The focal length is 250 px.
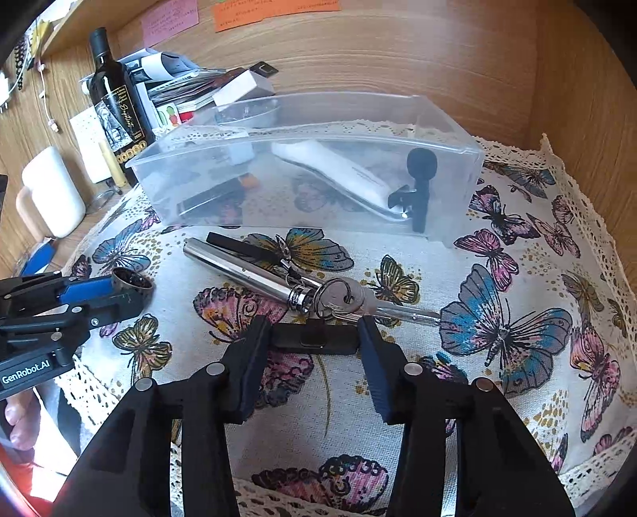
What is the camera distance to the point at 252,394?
7.7cm

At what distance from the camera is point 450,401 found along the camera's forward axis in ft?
0.20

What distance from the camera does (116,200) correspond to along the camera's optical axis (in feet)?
0.96

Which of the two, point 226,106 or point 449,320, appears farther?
point 226,106

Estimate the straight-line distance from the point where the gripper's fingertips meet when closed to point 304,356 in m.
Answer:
0.02

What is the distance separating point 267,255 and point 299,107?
0.20m

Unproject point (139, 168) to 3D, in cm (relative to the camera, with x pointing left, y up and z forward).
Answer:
(13.8, 7.7, 15.0)

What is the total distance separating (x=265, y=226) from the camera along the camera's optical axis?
0.18 m

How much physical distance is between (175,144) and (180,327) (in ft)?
0.60

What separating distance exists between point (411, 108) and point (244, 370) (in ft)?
0.94

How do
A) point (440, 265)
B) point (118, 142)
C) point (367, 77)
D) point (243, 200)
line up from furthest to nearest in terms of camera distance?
point (367, 77) > point (118, 142) > point (243, 200) > point (440, 265)

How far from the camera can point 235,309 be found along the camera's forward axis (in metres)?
0.14

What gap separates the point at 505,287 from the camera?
129 mm

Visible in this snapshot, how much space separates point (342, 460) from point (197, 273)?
0.15 m

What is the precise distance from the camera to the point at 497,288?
5.08 inches

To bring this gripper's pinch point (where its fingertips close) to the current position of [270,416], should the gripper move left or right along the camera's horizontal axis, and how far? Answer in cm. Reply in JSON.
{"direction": "left", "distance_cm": 2.0}

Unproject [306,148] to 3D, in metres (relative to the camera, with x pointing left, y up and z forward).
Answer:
(0.003, 0.065, 0.128)

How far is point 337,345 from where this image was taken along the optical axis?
0.11m

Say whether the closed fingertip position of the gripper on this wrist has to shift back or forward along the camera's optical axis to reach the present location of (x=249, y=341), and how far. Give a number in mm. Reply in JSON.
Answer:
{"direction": "back", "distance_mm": 33}

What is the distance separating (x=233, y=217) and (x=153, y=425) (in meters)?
0.16

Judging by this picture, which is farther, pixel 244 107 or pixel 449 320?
pixel 244 107

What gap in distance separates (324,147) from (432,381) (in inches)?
4.86

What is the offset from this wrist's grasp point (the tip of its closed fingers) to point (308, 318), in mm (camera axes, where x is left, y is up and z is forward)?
(3, 8, 0)

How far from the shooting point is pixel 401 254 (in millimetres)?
156

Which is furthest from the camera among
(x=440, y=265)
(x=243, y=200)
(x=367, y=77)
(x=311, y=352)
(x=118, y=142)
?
(x=367, y=77)

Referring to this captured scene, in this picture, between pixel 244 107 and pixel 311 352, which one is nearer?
pixel 311 352

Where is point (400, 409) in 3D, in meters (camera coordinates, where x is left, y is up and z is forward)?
(-0.027, -0.044, 0.062)
